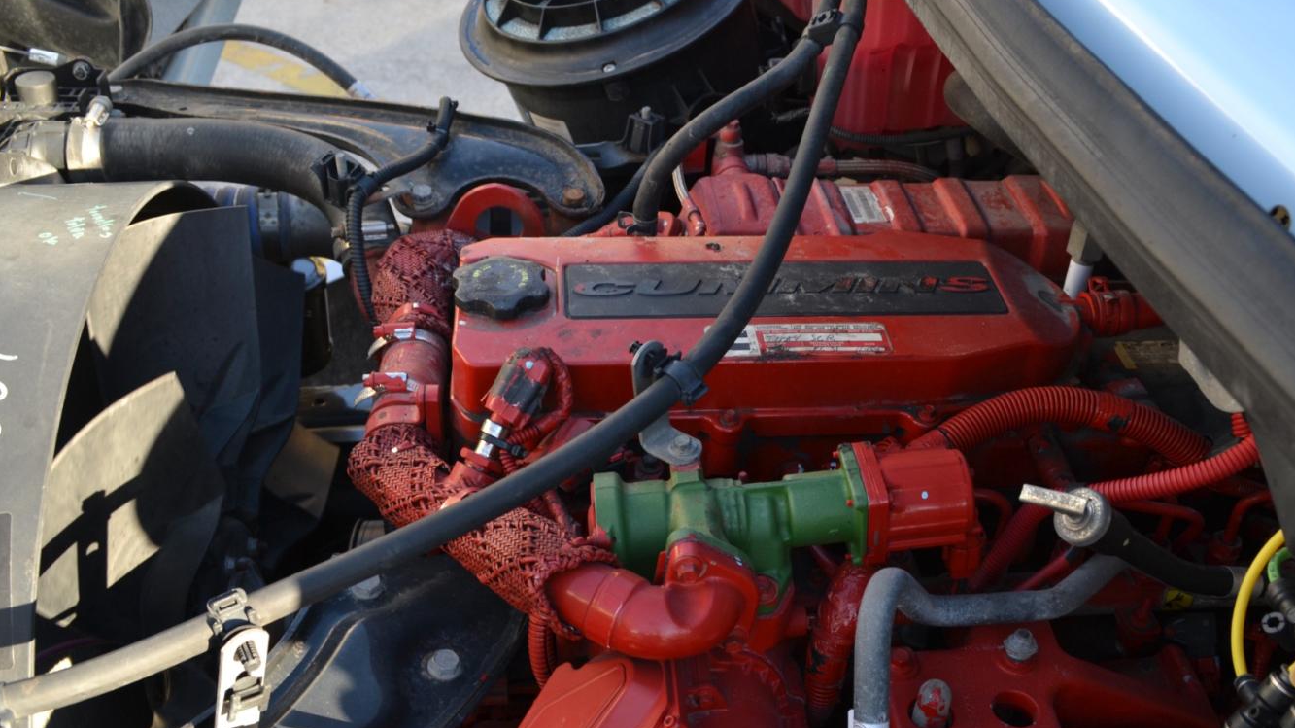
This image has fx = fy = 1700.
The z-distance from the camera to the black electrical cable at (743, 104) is 1.77 m.
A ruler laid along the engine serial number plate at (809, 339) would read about 0.15 m.
